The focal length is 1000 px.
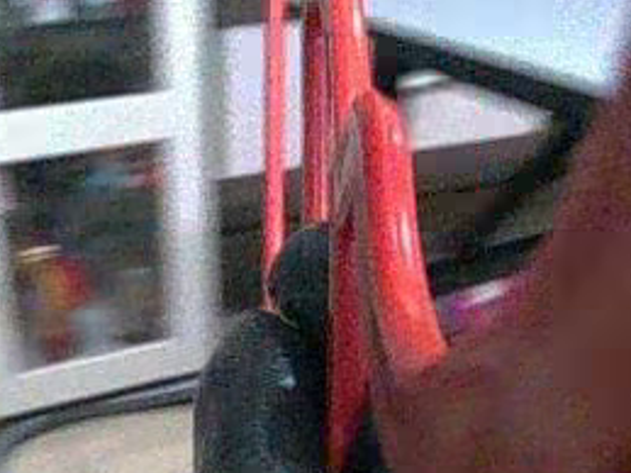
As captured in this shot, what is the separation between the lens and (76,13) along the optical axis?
1.065m

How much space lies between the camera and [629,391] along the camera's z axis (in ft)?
0.190

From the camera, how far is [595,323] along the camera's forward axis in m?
0.059

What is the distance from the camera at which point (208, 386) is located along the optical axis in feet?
0.315

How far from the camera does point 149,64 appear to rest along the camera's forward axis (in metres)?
1.117

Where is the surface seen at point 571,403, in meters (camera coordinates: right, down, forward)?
(0.015, 0.010, 0.059)

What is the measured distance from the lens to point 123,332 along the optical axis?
1.227 metres

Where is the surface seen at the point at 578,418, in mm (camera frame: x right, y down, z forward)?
(15, 11, 59)

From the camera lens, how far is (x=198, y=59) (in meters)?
1.130

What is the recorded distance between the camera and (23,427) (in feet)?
3.903

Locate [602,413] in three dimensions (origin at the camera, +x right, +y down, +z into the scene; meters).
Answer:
(0.017, 0.010, 0.058)

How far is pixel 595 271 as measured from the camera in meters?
0.060
